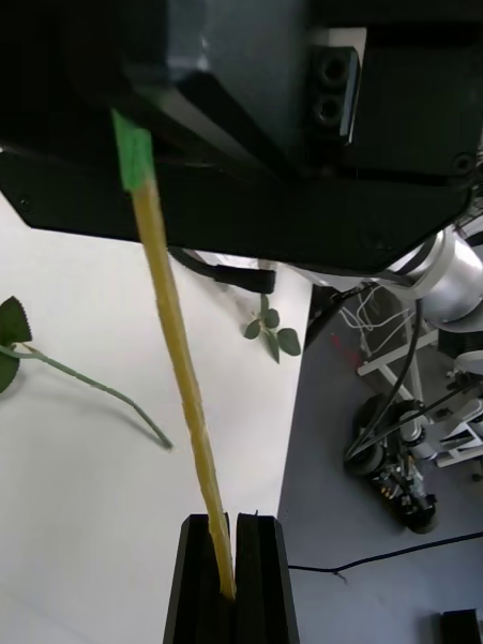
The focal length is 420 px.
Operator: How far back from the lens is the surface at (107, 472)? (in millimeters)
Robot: 376 millimeters from the camera.
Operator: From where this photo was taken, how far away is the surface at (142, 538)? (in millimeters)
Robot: Maybe 370 millimeters.
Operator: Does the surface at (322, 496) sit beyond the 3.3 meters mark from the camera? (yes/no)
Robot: No.
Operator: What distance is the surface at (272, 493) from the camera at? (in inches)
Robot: It's 20.6 inches away.
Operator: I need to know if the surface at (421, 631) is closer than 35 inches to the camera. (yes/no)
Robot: No.
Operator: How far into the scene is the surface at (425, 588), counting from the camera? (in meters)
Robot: I'd estimate 2.167 meters.
